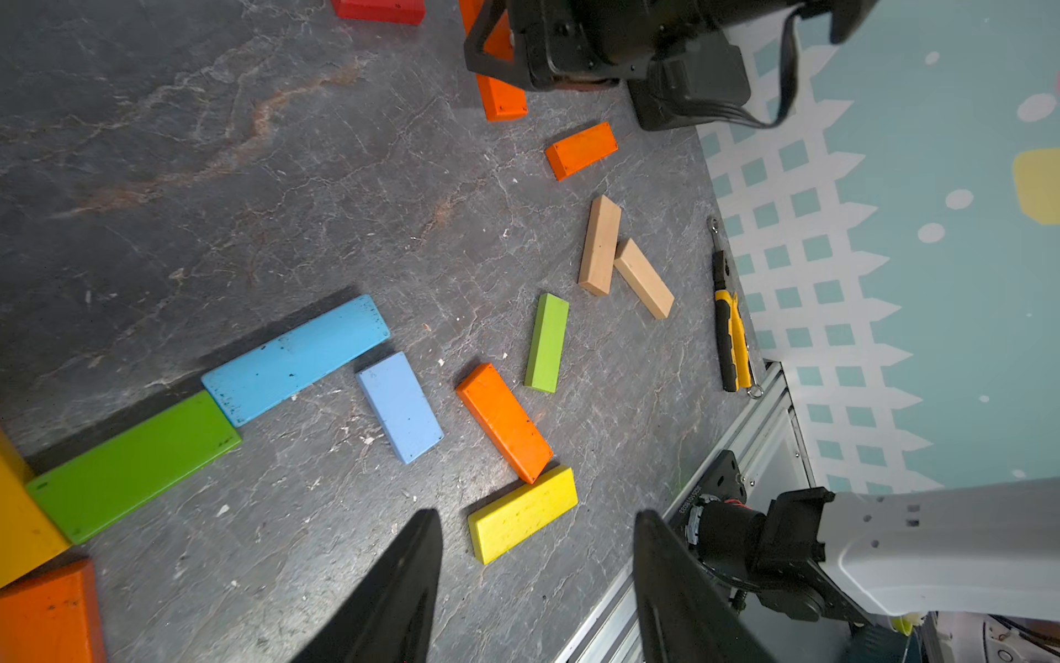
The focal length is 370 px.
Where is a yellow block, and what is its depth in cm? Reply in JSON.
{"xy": [502, 523], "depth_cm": 25.8}
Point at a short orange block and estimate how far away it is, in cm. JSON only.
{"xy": [579, 150], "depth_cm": 34.9}
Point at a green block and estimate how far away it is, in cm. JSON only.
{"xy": [119, 475], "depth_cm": 15.6}
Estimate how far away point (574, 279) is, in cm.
34.6
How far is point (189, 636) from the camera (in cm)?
17.2
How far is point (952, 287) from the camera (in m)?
0.420
